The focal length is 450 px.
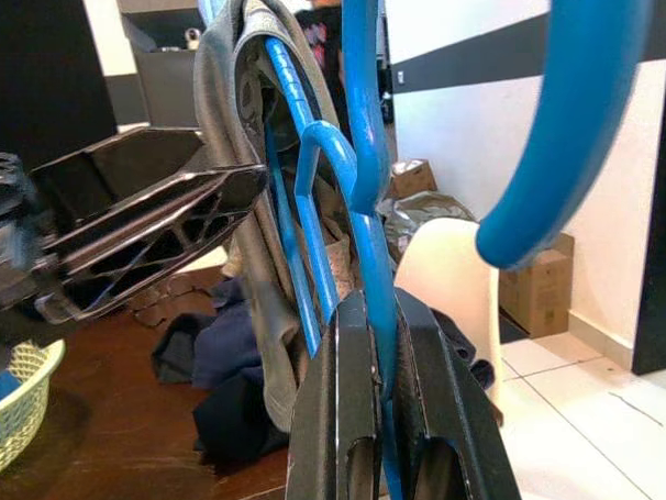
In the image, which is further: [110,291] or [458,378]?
[110,291]

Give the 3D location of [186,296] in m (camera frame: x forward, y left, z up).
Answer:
(0.919, 0.303, -0.094)

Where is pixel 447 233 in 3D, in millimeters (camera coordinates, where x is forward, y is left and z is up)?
(858, -223, 34)

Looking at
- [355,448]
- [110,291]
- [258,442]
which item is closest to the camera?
[355,448]

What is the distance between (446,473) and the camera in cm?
6.5

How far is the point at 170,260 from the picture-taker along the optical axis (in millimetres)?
134

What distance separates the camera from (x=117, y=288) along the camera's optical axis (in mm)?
131

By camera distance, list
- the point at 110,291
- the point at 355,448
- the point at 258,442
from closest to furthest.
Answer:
the point at 355,448, the point at 110,291, the point at 258,442

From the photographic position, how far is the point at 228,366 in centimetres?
47.7

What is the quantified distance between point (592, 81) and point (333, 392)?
64 millimetres

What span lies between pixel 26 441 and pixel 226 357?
0.240m

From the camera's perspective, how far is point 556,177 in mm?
70

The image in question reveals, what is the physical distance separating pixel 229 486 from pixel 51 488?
194mm

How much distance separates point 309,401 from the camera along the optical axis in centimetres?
7.3

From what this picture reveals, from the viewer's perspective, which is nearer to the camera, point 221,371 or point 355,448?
point 355,448

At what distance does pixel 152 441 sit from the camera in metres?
0.508

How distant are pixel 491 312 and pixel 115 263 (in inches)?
28.11

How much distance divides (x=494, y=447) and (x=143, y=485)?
19.05 inches

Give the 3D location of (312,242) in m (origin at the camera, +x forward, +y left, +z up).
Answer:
(0.136, 0.006, 0.003)

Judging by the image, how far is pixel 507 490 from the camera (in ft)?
0.202

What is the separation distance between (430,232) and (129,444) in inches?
24.37

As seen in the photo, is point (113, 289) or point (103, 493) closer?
point (113, 289)

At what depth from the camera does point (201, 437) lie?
43.2 centimetres
